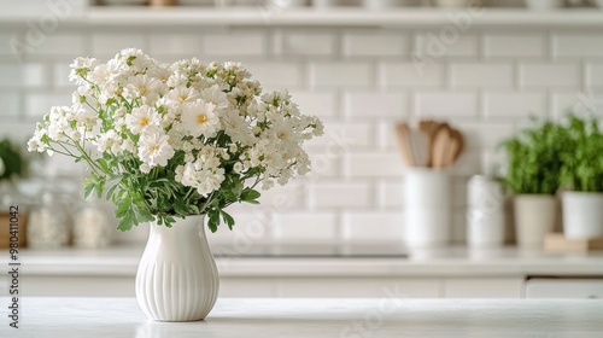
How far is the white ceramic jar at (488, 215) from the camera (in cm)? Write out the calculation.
Endpoints: (483, 175), (483, 247)
Actual size: about 25.1 cm
Size in pixels = 247 - 175 = 72 px
Focal length: about 1000 px
Depth = focal length * actual size / size in pixels = 1000 * 25.1 / 72 = 348.6 cm
